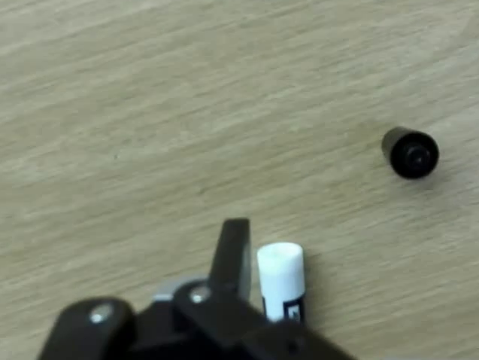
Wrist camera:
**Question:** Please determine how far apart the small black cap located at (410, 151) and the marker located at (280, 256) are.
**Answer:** 6.7 centimetres

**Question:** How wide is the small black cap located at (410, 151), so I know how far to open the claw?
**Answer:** 2.1 centimetres

